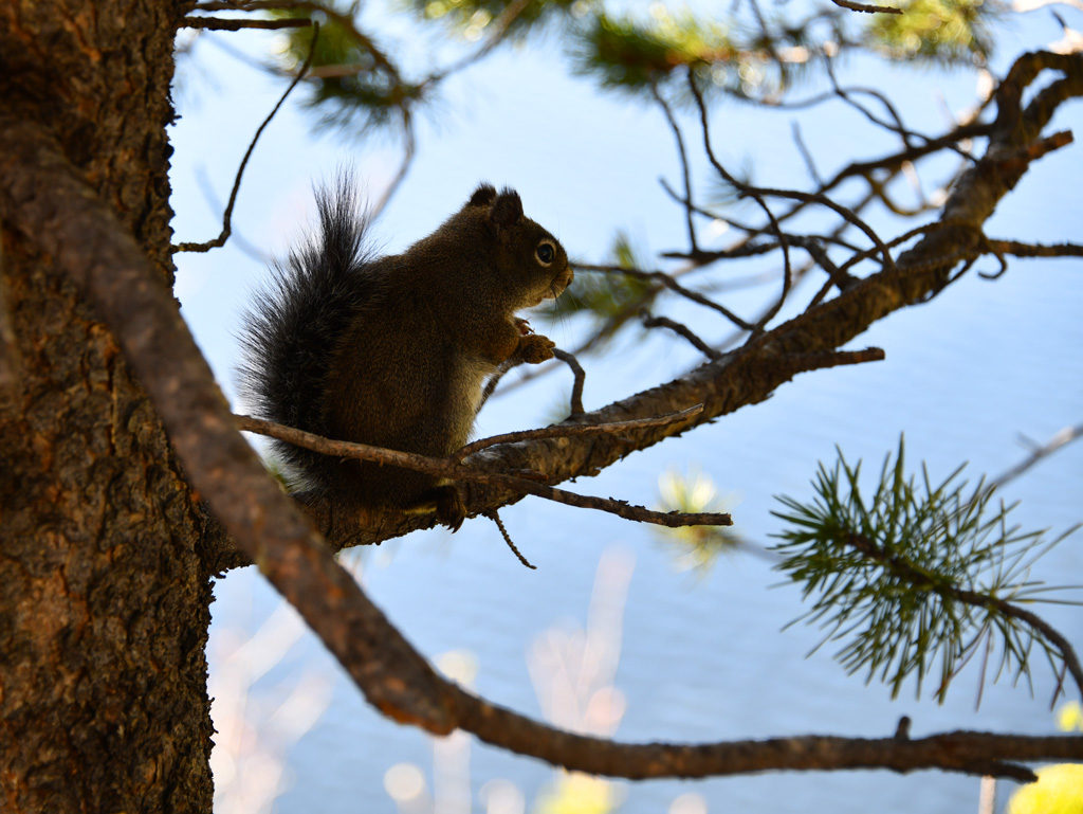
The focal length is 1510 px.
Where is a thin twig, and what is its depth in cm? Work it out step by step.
Position in the image: (477, 476)
Edge pixels: (234, 419), (732, 524)
Size in pixels = sqrt((732 - 234)^2 + (524 - 419)^2) = 509 px
Physical size: about 19.2 cm
Depth = focal length * physical size / size in pixels = 1510 * 19.2 / 509 = 57.0 cm
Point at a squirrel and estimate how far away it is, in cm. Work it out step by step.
Position in the image: (397, 343)
Edge pixels: (279, 456), (524, 216)
Size in pixels = sqrt((524 - 279)^2 + (456 - 216)^2) = 343 px
Physical size: about 17.0 cm
Depth = focal length * physical size / size in pixels = 1510 * 17.0 / 343 = 74.8 cm
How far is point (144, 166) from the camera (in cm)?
52.8
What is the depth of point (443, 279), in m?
0.808
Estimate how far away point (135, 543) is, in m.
0.539
